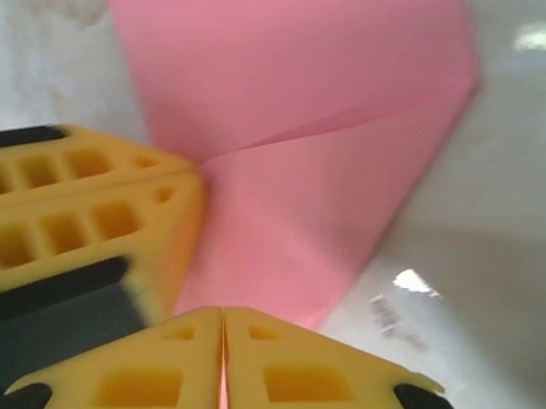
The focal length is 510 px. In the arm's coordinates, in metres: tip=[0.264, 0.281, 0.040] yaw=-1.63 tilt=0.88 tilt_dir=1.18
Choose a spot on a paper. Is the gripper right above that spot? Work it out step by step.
Paper: pixel (285, 18)
Spot straight below the gripper: (323, 281)
Offset right in the image ~ -0.010 m
Offset up in the image ~ 0.057 m
Image right, in the arm's axes = (cos(yaw), sin(yaw)) = (cos(-1.63), sin(-1.63)) = (-0.059, -0.998)
Image up, in the arm's axes = (-sin(yaw), cos(yaw)) = (0.998, -0.059)
Move = offset right * image right + offset up * image up = -0.010 * (-0.059, -0.998) + 0.057 * (0.998, -0.059) = (0.057, 0.007) m
Target = tip + move = (0.264, 0.281) + (0.057, 0.007) = (0.321, 0.288) m
Length of the move = sqrt(0.057**2 + 0.007**2) = 0.057 m
Lined up (within 0.02 m)? 0.057 >= 0.02, so no
